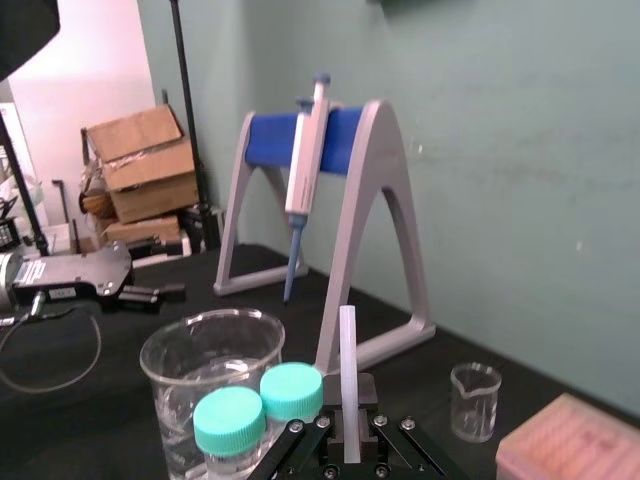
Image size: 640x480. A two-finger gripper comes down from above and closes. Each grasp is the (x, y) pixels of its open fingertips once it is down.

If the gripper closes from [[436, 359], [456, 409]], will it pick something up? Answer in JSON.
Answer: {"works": false, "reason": "finger_hits_object"}

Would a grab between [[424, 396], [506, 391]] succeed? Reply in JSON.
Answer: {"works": true}

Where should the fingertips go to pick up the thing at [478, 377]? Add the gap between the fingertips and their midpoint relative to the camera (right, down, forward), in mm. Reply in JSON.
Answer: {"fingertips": [[435, 398], [511, 415]], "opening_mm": 61, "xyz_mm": [126, 136, 331]}

